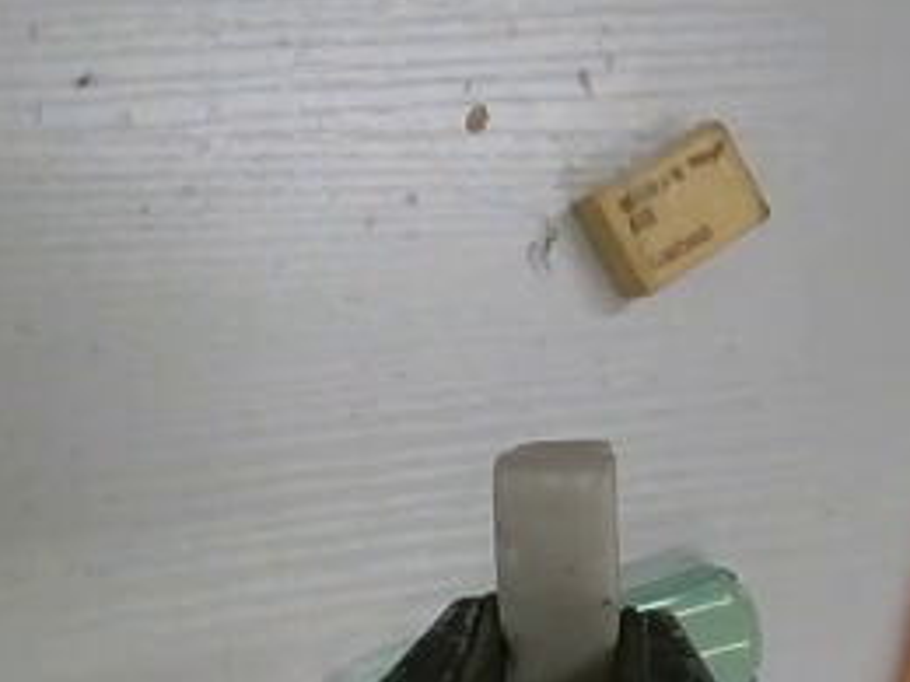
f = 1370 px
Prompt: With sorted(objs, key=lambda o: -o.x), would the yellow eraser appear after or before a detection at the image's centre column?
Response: Before.

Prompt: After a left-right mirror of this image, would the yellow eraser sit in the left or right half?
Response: Left.

